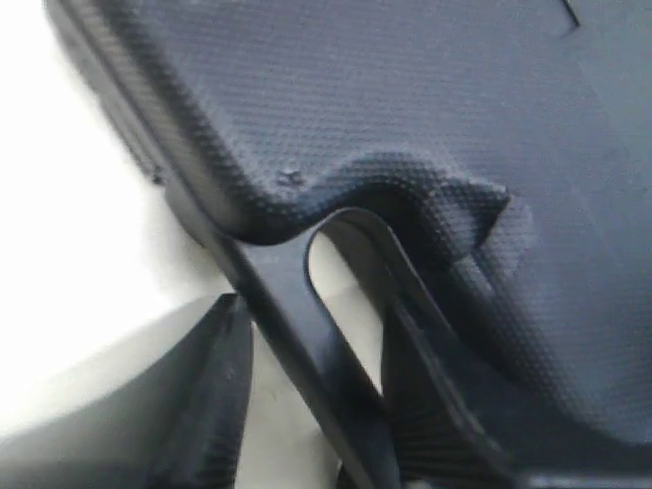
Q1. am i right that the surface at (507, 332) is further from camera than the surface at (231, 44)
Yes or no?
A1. yes

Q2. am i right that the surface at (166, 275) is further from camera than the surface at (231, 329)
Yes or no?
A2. yes

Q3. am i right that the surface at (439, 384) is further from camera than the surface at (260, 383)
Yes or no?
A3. no

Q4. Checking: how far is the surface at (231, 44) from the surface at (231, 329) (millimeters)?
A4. 56 mm

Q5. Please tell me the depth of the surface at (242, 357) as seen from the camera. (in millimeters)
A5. 106 mm

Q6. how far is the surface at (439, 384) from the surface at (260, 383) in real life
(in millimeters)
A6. 75 mm

